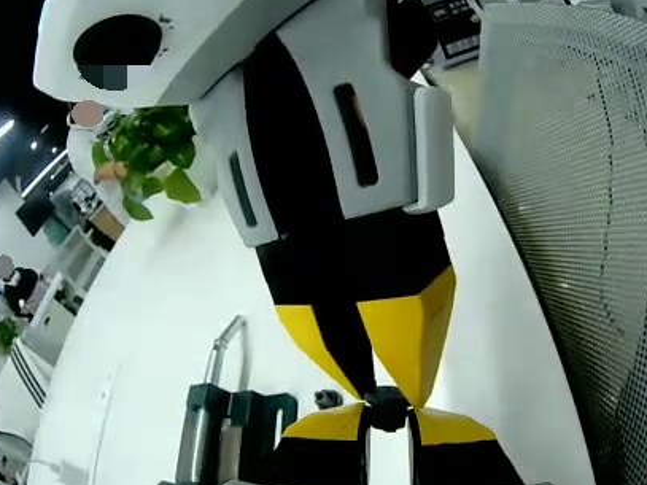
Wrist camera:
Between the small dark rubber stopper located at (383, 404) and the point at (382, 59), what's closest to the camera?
The point at (382, 59)
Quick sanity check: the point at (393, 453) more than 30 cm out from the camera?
No
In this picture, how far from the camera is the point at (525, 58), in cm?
20.0 cm
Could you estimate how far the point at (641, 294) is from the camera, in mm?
118 mm
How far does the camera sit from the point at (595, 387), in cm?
13.9 cm
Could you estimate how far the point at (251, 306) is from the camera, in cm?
34.6 cm
